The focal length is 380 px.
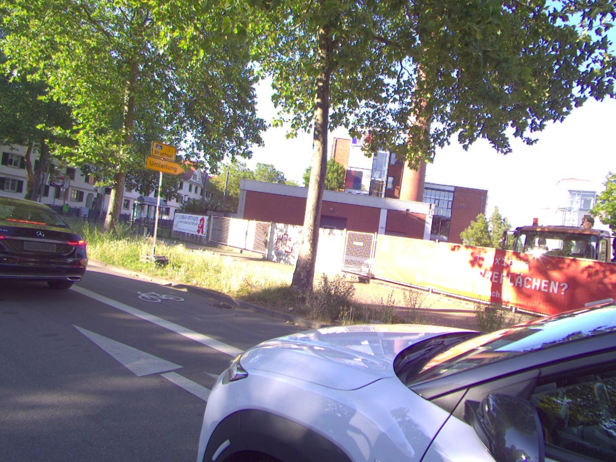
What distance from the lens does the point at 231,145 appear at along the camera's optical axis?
20970mm

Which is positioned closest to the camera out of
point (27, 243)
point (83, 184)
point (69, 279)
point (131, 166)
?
point (27, 243)

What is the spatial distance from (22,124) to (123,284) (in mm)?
26824

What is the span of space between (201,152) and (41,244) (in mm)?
15065

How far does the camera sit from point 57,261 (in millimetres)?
6017

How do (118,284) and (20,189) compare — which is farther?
(20,189)

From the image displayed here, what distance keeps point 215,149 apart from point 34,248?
14.4 metres

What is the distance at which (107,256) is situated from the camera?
38.3 ft

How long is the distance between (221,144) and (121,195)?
18.0ft

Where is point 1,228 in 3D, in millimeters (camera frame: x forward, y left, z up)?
(5587, 4277, 24)

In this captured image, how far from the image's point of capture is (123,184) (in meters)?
16.6

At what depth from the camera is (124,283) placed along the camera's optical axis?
28.7 feet

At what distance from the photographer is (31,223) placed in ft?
20.2

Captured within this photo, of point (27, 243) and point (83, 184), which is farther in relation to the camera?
point (83, 184)

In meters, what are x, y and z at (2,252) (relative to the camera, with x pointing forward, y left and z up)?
(5.49, 4.21, -0.29)

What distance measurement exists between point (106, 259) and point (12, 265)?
6.07 meters

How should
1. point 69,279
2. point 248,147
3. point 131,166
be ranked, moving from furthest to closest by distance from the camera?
point 248,147, point 131,166, point 69,279

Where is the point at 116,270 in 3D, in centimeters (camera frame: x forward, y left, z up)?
(1048, 513, -102)

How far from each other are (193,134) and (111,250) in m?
9.14

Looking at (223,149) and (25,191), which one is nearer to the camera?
(223,149)

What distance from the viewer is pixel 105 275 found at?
945cm

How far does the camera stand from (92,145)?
1635cm

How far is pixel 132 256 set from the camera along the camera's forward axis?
1207cm
